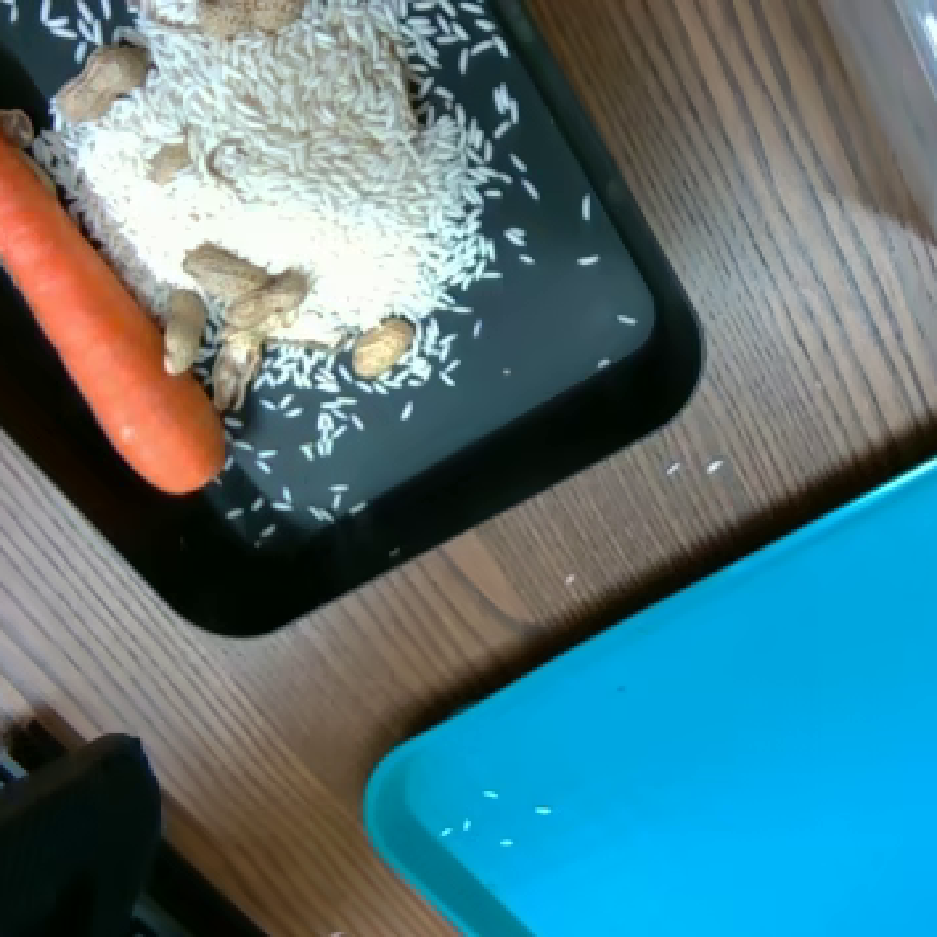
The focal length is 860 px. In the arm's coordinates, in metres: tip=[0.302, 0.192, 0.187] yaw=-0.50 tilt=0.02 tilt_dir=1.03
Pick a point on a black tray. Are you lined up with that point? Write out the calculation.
Black tray: pixel (573, 379)
Going straight down, the gripper lands at: (565, 323)
Error right in the picture ≈ 0.002 m
Error up in the picture ≈ -0.019 m
Picture right, in the arm's axes = (cos(yaw), sin(yaw)) = (cos(-0.50), sin(-0.50)) = (0.878, -0.479)
Picture up, in the arm's axes = (-sin(yaw), cos(yaw)) = (0.479, 0.878)
Move = error right × picture right + error up × picture up = 0.002 × (0.878, -0.479) + (-0.019) × (0.479, 0.878) = (-0.007, -0.018) m
Target = tip + move = (0.302, 0.192) + (-0.007, -0.018) = (0.295, 0.174) m
Length of the move = √((-0.007)² + (-0.018)²) = 0.019 m
Lined up (within 0.02 m)? 0.019 < 0.02, so yes
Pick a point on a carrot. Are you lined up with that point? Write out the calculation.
Carrot: pixel (149, 406)
Going straight down, the gripper lands at: (565, 323)
Error right in the picture ≈ -0.124 m
Error up in the picture ≈ -0.020 m
Picture right, in the arm's axes = (cos(yaw), sin(yaw)) = (cos(-0.50), sin(-0.50)) = (0.878, -0.479)
Picture up, in the arm's axes = (-sin(yaw), cos(yaw)) = (0.479, 0.878)
Move = error right × picture right + error up × picture up = -0.124 × (0.878, -0.479) + (-0.020) × (0.479, 0.878) = (-0.118, 0.042) m
Target = tip + move = (0.302, 0.192) + (-0.118, 0.042) = (0.184, 0.234) m
Length of the move = √((-0.118)² + 0.042²) = 0.125 m
Lined up (within 0.02 m)? 0.125 ≥ 0.02, so no
